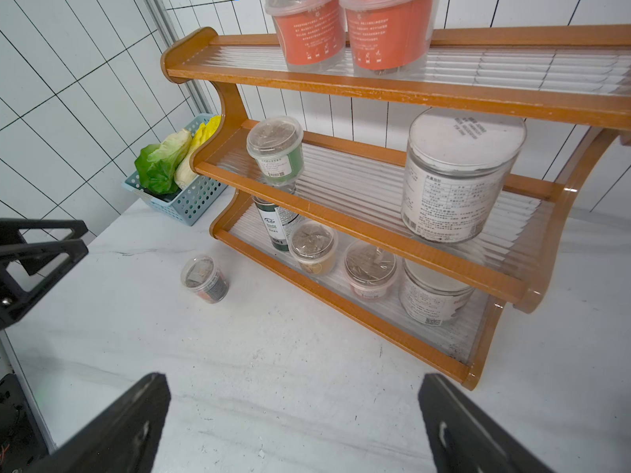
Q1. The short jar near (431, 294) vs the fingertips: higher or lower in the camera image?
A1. higher

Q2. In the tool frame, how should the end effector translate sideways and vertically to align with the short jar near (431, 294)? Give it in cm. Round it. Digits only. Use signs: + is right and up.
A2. 16, -11

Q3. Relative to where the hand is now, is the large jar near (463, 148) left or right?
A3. right

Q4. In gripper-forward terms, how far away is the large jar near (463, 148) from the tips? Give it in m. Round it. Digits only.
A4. 0.16

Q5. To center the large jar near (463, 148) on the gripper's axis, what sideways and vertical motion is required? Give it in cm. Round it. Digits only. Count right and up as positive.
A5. 13, 5

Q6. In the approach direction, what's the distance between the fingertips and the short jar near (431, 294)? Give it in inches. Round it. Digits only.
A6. 7

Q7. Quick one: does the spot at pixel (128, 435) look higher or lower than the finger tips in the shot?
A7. lower

